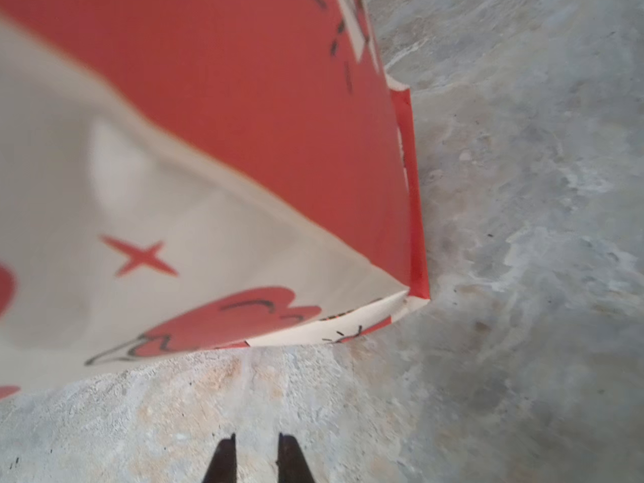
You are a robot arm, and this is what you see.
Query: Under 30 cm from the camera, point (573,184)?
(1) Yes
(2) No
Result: (1)
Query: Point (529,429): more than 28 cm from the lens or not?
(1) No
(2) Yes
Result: (1)
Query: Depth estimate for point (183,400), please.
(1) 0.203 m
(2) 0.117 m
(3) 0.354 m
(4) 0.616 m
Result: (1)
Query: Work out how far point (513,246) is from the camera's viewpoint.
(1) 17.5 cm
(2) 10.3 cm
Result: (1)
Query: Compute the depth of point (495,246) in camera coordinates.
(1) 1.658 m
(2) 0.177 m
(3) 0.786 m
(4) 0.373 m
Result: (2)
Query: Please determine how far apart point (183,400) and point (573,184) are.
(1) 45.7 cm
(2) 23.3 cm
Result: (2)
